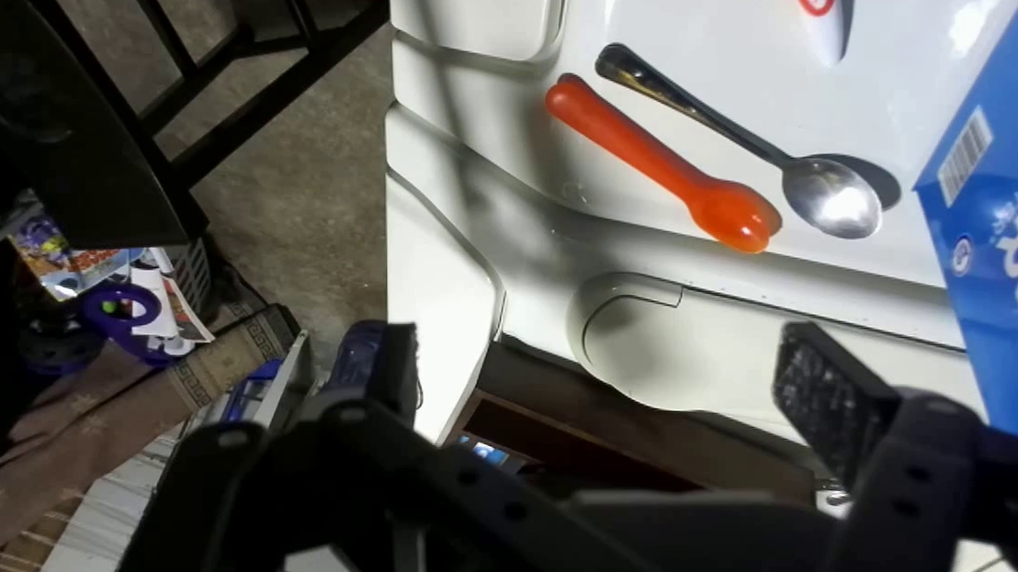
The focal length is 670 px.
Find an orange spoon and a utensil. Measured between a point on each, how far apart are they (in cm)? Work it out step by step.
Orange spoon: at (730, 211), depth ≈ 39.8 cm
Utensil: at (832, 197), depth ≈ 37.8 cm
Gap across the image ≈ 5.0 cm
Depth gap = 39.8 - 37.8 = 2.0 cm
Distance = sqrt(gap across the image^2 + depth gap^2) = sqrt(5.0^2 + 2.0^2) = 5.4 cm
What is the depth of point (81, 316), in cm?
198.5
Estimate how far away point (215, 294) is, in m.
2.221
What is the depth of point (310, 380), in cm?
235.8
